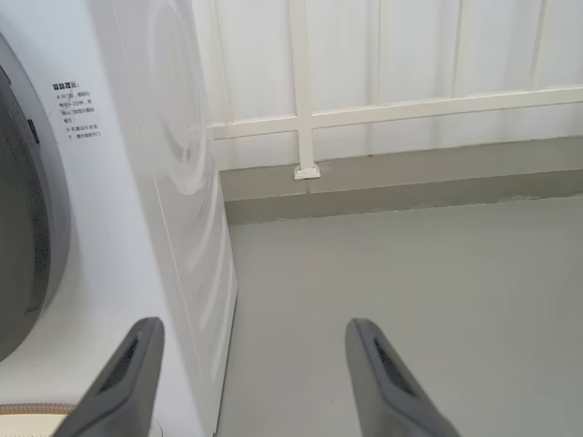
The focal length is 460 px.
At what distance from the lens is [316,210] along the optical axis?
4.218 feet

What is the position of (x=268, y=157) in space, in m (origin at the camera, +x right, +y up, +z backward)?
(-0.076, 0.179, -1.439)

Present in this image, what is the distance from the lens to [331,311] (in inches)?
35.13

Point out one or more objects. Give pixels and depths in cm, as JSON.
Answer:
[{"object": "white railing", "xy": [485, 97], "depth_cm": 131.3}]

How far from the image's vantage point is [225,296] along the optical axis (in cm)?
82.0

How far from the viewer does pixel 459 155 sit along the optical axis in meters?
1.387

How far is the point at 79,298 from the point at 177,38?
1.190ft

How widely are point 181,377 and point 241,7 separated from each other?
1.058 meters

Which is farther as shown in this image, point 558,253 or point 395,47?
point 395,47

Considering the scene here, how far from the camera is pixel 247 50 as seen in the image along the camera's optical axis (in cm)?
131.1

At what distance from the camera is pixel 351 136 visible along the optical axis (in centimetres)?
142.8

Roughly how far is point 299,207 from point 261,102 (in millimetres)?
322

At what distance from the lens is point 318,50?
1307 mm

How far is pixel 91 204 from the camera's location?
411 millimetres

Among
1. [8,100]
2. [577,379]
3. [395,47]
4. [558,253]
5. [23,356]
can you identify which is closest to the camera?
[8,100]

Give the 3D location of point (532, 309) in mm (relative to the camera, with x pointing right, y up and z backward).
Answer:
(429, -164, -853)

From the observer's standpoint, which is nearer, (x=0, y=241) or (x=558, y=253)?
(x=0, y=241)

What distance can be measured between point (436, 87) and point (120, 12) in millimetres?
1076
